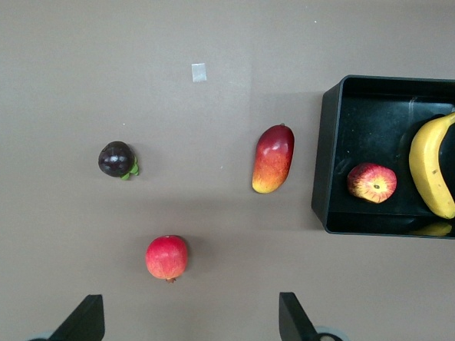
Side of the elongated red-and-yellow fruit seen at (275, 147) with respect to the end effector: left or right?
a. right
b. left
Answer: a
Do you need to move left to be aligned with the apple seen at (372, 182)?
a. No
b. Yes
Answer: a
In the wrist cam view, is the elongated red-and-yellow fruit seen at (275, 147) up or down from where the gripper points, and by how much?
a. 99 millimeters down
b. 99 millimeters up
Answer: b
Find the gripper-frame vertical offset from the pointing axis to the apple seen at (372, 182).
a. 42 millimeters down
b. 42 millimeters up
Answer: b
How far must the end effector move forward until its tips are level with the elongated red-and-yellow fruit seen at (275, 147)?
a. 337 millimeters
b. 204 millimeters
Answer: a
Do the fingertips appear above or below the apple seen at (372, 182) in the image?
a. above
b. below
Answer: b
